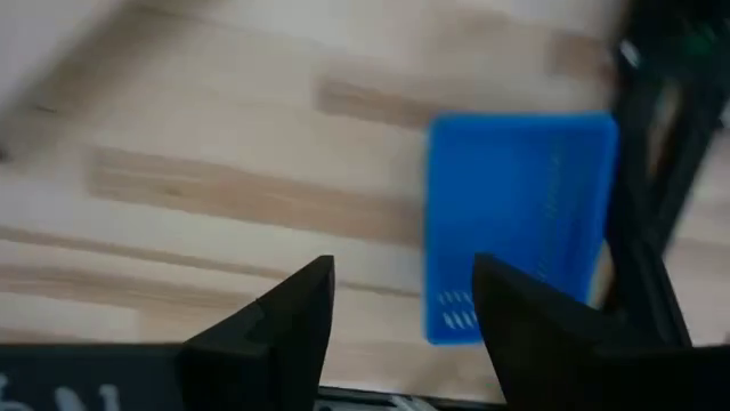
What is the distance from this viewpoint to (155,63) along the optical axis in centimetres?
24.4

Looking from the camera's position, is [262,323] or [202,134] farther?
[202,134]

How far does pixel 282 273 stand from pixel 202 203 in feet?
0.26

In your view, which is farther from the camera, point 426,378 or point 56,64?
point 426,378

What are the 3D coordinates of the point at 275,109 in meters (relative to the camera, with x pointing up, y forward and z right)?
(0.069, 0.259, -0.066)

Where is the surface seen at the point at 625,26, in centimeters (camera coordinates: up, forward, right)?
(12.5, 25.4, 17.8)

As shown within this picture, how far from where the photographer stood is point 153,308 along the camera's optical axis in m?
0.30

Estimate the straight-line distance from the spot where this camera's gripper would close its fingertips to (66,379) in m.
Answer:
0.08

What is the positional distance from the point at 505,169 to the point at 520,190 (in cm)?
2.1

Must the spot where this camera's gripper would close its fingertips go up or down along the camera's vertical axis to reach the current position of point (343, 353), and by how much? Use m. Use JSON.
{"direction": "down", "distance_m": 0.108}

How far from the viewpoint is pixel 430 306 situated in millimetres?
267

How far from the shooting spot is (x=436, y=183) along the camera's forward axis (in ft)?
0.92

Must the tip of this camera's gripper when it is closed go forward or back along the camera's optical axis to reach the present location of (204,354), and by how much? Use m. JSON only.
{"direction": "back", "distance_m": 0.069}

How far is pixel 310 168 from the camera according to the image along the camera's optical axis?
0.894ft

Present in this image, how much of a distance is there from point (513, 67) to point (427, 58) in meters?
0.06

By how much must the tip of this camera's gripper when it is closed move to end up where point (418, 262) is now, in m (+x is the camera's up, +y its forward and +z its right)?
(-0.026, 0.192, 0.029)

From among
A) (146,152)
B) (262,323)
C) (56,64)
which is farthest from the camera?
(146,152)

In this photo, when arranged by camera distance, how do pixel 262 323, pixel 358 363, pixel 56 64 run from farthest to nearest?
1. pixel 358 363
2. pixel 56 64
3. pixel 262 323

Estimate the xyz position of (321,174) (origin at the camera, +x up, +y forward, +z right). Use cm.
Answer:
(2.5, 27.4, -3.6)

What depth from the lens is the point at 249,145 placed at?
0.26 meters

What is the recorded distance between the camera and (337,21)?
24.6 cm

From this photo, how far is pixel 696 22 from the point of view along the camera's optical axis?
23.3 cm

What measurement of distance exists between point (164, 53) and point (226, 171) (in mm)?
86

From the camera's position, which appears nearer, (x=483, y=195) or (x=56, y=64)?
(x=56, y=64)

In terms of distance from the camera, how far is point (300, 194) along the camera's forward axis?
27.8 centimetres

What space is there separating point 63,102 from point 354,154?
0.653 feet

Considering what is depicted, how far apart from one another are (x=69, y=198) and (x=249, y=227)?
0.13m
